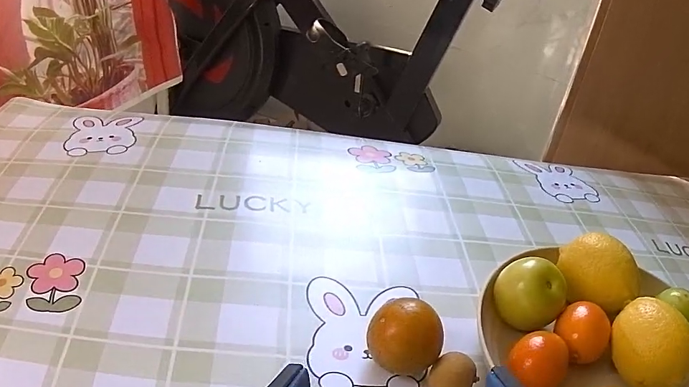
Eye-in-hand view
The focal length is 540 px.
### If the picture were mirrored horizontally, on which side of the small brown fruit near 406,334 would the green fruit near 682,298 show up, right or left? Answer in JSON.
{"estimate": "left"}

### Tap the small brown fruit near 406,334 on its side nearest the green fruit near 682,298. Does it scoot left or right as the camera sees it? Answer in JSON.
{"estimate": "left"}

